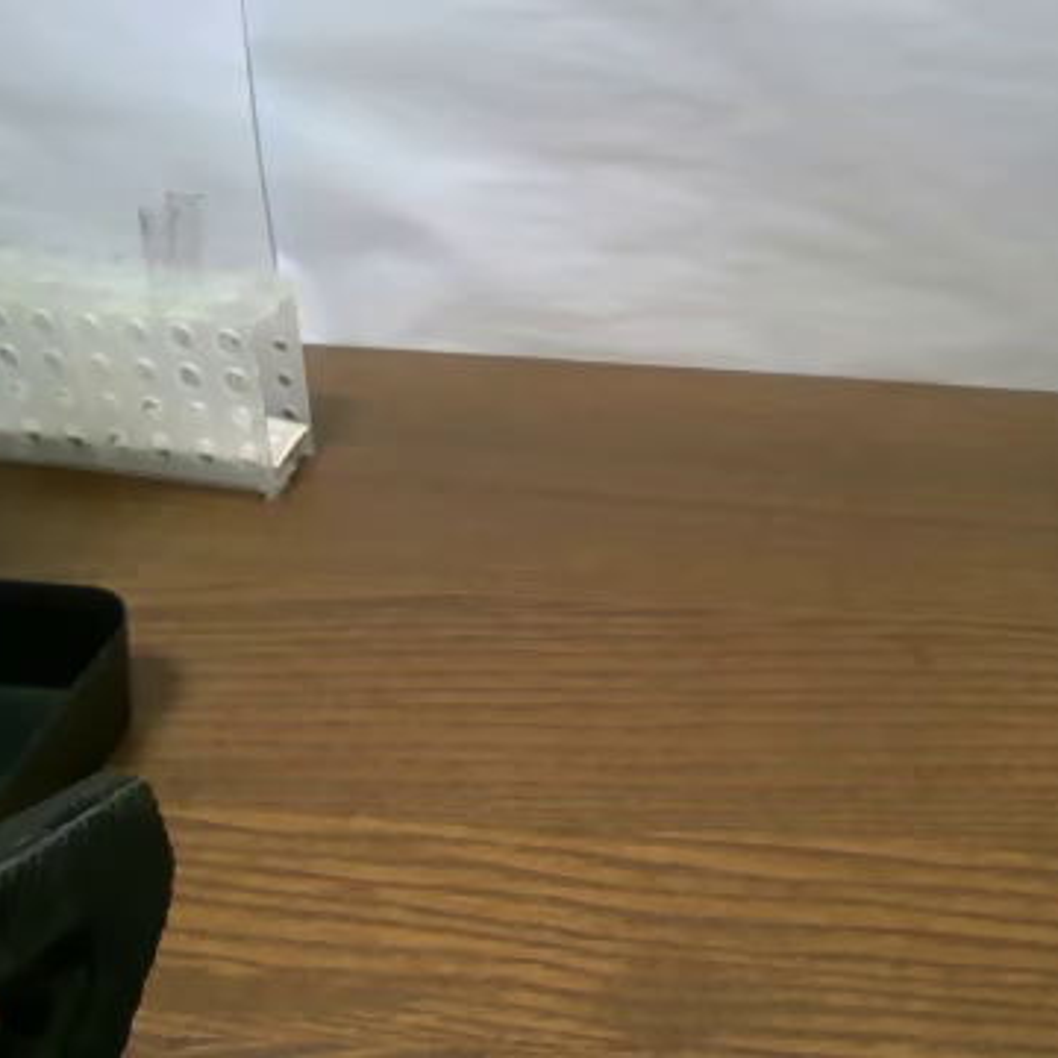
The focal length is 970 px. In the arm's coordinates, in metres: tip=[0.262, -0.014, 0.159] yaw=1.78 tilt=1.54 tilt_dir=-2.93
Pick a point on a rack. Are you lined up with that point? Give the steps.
Rack: at (104, 371)
Going straight down, the gripper lands: below the picture
Error right in the picture ≈ -0.243 m
Error up in the picture ≈ 0.344 m
Picture right, in the arm's axes = (cos(yaw), sin(yaw)) = (cos(1.78), sin(1.78)) = (-0.208, 0.978)
Picture up, in the arm's axes = (-sin(yaw), cos(yaw)) = (-0.978, -0.208)
Move = error right × picture right + error up × picture up = -0.243 × (-0.208, 0.978) + 0.344 × (-0.978, -0.208) = (-0.286, -0.309) m
Goal = tip + move = (0.262, -0.014) + (-0.286, -0.309) = (-0.024, -0.323) m
Distance to move = √((-0.286)² + (-0.309)²) = 0.421 m
Lined up (within 0.02 m)? 0.421 ≥ 0.02, so no
